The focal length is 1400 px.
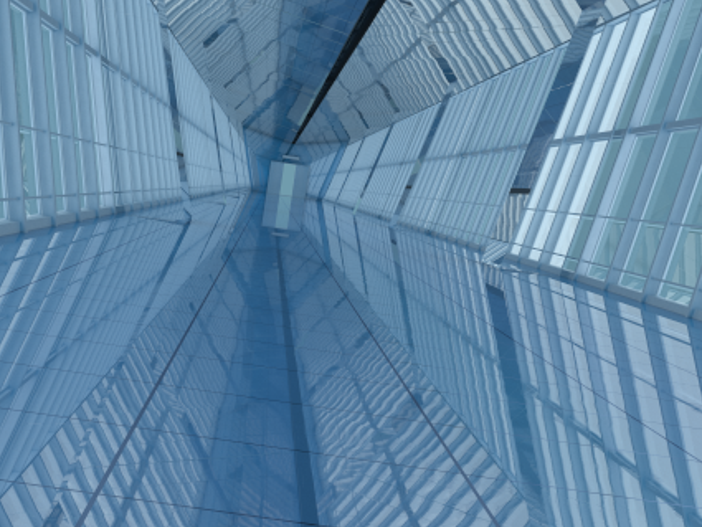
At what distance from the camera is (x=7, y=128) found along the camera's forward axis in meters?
13.9

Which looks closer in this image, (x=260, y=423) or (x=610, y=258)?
(x=260, y=423)

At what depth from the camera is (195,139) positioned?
136 ft

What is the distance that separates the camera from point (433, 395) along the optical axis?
657 cm

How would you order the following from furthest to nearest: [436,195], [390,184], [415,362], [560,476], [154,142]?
[390,184], [436,195], [154,142], [415,362], [560,476]

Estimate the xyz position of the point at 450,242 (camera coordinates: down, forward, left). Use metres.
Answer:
(-0.51, 35.57, -2.35)

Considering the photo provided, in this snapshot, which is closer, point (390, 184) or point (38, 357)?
point (38, 357)

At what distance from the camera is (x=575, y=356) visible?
9527mm

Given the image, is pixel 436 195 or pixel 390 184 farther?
pixel 390 184

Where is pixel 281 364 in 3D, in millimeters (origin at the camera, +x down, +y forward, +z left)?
(407, 6864, 308)

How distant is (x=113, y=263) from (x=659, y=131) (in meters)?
10.7

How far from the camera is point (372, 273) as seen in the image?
1586cm

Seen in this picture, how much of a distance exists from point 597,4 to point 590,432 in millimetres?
18071

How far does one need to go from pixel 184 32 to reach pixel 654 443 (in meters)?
35.0

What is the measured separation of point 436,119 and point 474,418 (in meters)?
37.2

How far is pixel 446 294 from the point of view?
550 inches

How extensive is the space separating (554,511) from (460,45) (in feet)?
86.4

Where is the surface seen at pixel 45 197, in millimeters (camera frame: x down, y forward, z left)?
(-660, 15619, 3218)

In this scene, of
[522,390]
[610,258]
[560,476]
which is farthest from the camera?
[610,258]

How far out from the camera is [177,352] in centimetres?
672

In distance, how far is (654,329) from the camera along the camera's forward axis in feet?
43.9

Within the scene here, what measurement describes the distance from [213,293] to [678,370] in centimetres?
304

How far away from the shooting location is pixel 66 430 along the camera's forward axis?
4.53 meters
